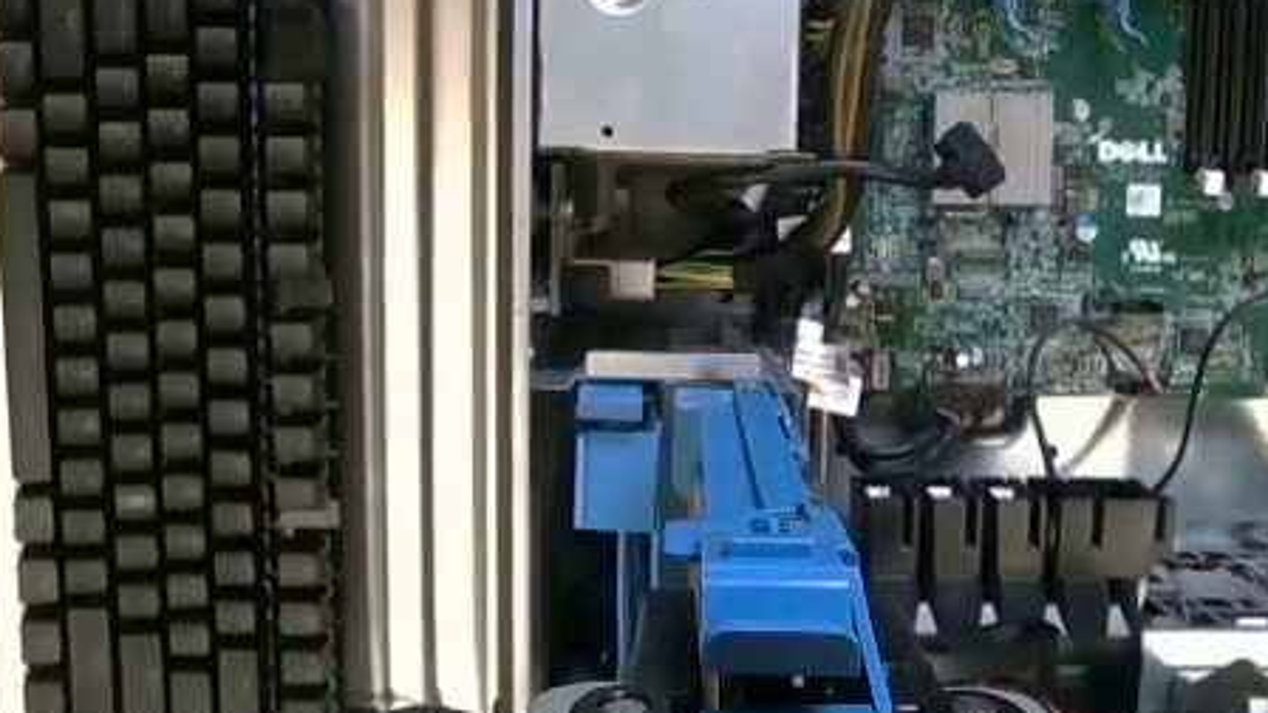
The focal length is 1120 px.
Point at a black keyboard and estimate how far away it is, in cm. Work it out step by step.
Position in the image: (168, 295)
Opposite edges: (12, 428), (332, 415)
Apparent size = √((332 − 12)² + (428 − 415)²) = 320 px
Real size ≈ 11.9 cm
Distance from the camera = focal length × real size ÷ apparent size = 1120 × 11.9 ÷ 320 = 41.6 cm
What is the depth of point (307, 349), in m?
0.407
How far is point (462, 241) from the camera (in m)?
0.434
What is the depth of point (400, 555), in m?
0.446
